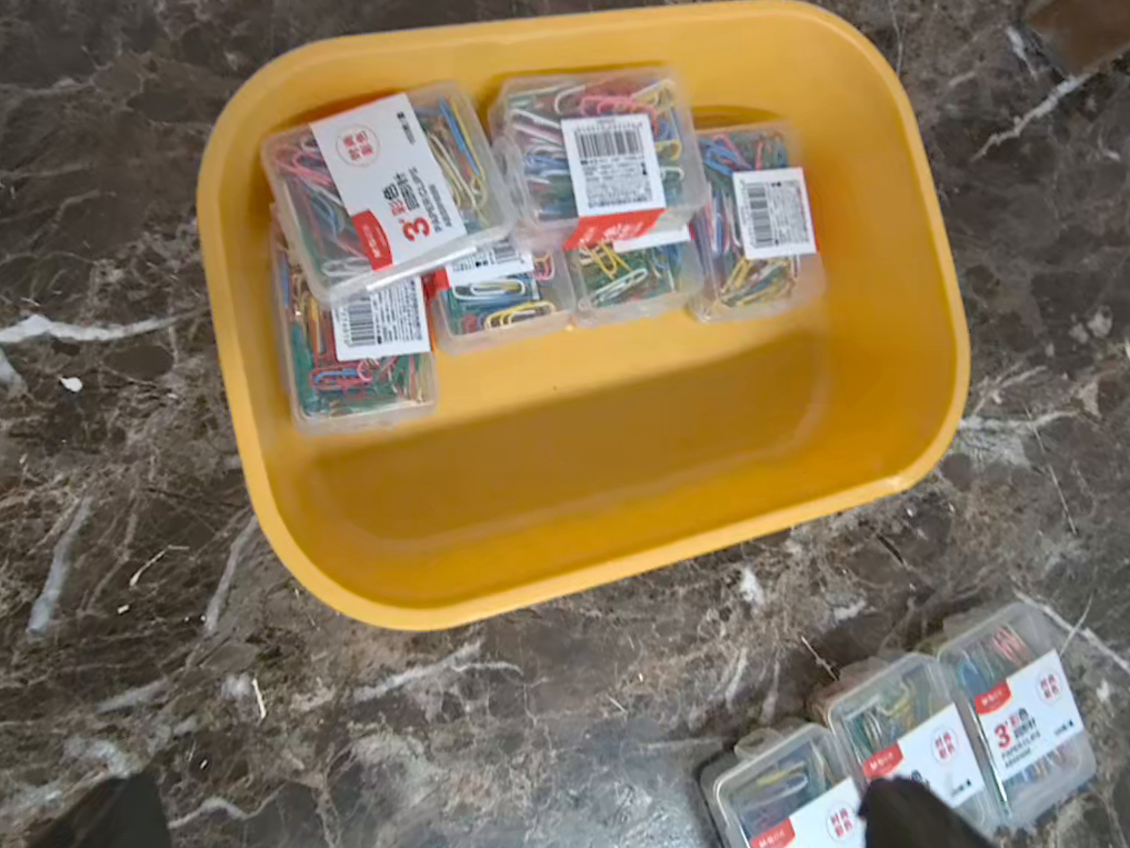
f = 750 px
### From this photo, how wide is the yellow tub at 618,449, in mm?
approximately 163 mm

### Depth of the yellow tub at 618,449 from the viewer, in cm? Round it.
approximately 29 cm

